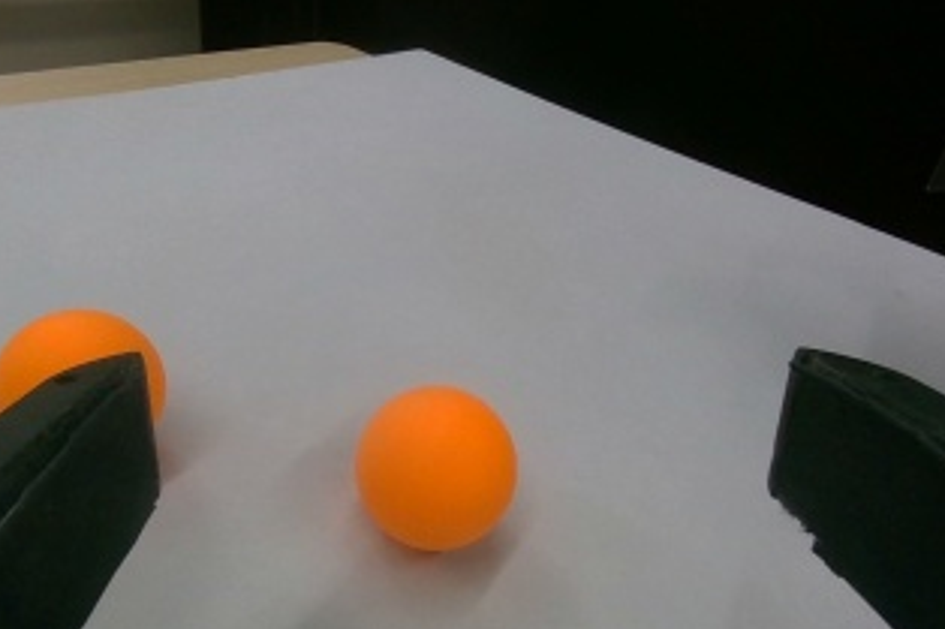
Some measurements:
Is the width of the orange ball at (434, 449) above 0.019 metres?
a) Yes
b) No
a) Yes
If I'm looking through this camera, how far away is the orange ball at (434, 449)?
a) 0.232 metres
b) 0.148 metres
b) 0.148 metres
